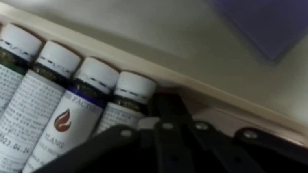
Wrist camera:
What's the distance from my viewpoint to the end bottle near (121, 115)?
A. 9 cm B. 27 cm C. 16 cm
C
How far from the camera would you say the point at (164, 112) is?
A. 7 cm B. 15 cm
B
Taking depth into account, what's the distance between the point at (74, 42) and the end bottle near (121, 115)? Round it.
5 cm
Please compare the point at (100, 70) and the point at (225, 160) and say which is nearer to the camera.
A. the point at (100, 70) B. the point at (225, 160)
B
